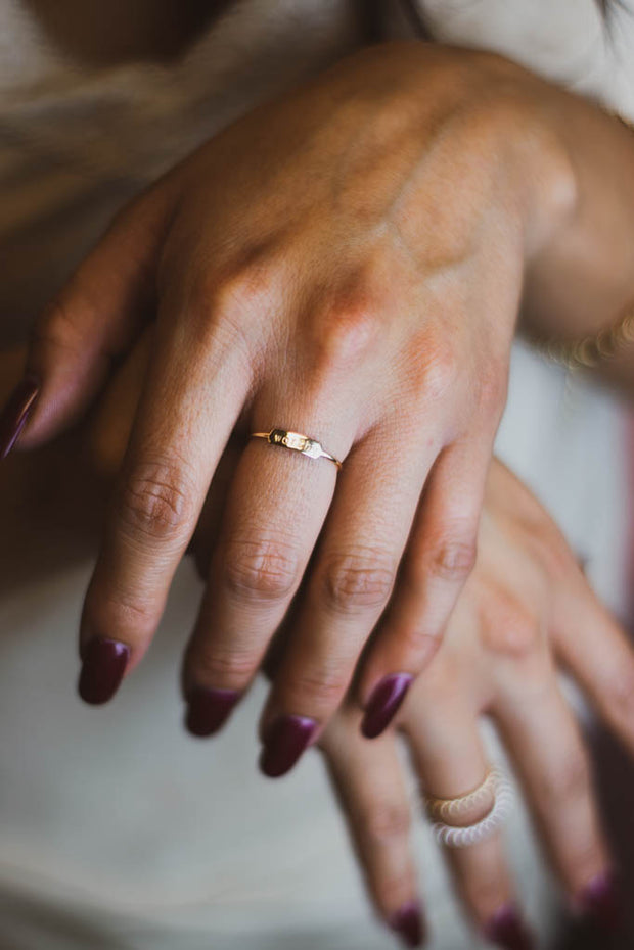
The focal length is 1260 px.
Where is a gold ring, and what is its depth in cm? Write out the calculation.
Pixel: (297, 443)
Edges: (252, 432), (341, 463)
Span in the image = sqrt((341 - 252)**2 + (463 - 432)**2) = 94 px
Physical span ~ 1.8 cm
Depth = focal length * physical span / span in the image = 1260 * 1.8 / 94 = 24.1 cm
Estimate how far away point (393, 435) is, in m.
0.249
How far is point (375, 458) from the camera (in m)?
0.248
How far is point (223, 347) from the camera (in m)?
0.244
